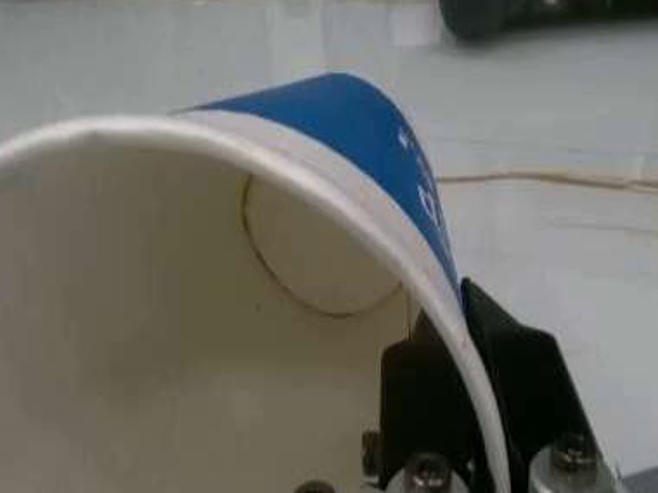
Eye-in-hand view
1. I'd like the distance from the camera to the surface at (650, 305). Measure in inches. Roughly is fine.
7
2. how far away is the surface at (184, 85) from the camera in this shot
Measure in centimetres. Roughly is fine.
35
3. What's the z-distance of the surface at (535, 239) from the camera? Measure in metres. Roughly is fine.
0.21
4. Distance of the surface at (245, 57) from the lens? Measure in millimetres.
374
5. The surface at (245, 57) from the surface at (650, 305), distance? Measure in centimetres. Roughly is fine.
27
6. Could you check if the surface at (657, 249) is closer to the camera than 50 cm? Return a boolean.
True
